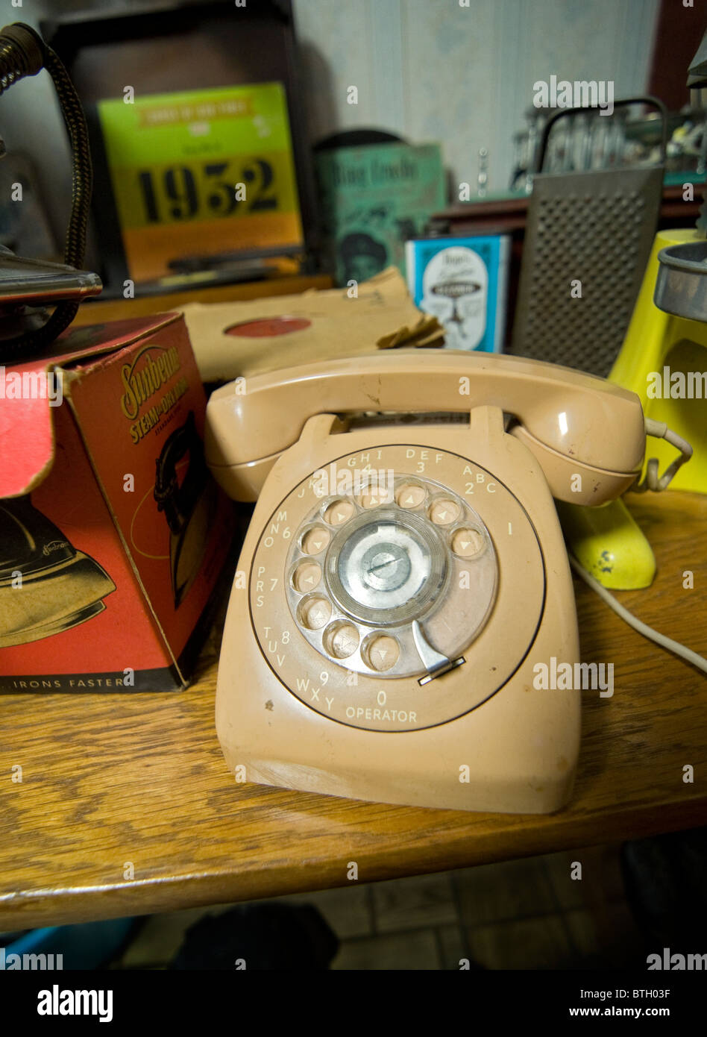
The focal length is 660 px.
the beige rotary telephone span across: 8.3 inches
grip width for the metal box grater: 3.6 inches
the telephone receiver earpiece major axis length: 8.9 inches
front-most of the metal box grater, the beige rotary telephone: The beige rotary telephone
